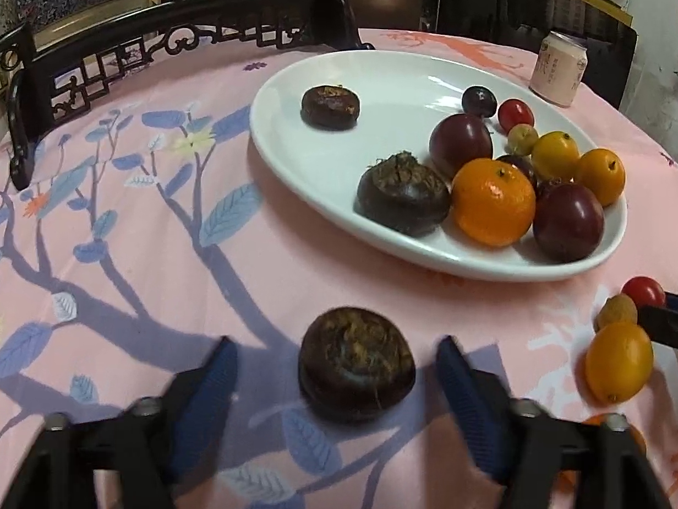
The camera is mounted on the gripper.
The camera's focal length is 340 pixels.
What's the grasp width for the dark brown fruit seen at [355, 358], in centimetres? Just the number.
3.9
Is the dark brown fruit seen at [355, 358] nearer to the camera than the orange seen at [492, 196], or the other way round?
dark brown fruit
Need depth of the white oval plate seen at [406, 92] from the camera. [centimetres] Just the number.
26.6
